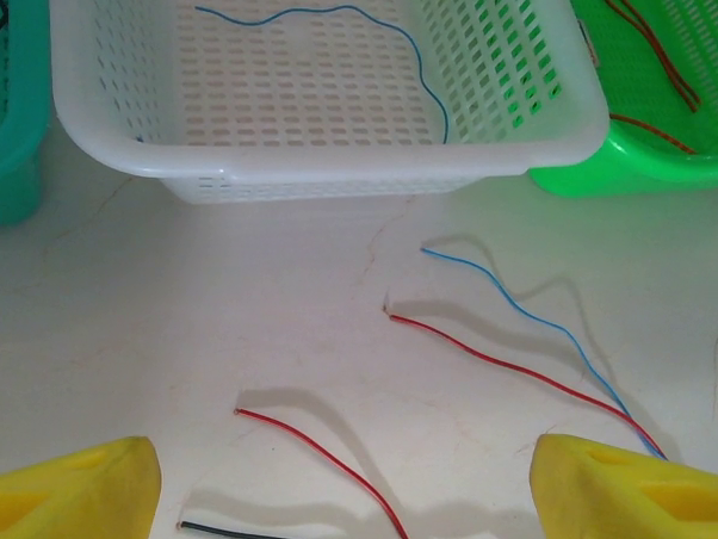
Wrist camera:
Before grasping the green basket at pixel column 635, row 161, should you move the gripper right? (Y/N) Y
Before grasping the teal basket at pixel column 6, row 161, should you move the gripper right? (Y/N) N
Before grasping the perforated white basket at pixel column 303, row 104, should you move the gripper right? (Y/N) N
The perforated white basket at pixel column 303, row 104: still ahead of the fingertips after they advance 100 mm in the direction they face? (Y/N) Y
Find the gripper-frame vertical offset from the pointing axis to the perforated white basket at pixel column 303, row 104. Use a full sentence. According to the wrist camera, the perforated white basket at pixel column 303, row 104 sits relative to the claw's center line at 45 mm up.
What depth would a depth sensor at the camera report for the green basket at pixel column 635, row 161? Use a full sentence. The green basket at pixel column 635, row 161 has a depth from the camera of 257 mm.
